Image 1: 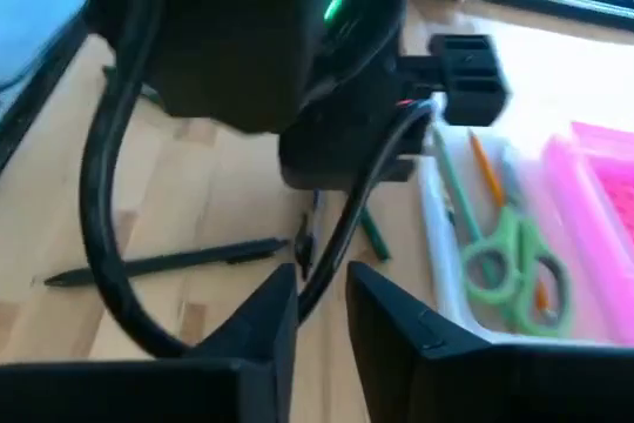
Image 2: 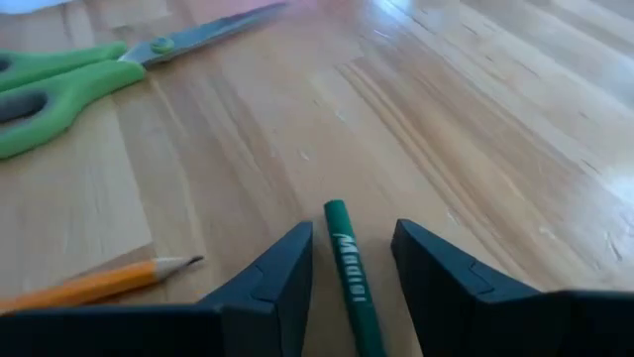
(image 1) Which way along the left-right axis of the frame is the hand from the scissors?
Left.
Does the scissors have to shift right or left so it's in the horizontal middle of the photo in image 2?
Right.
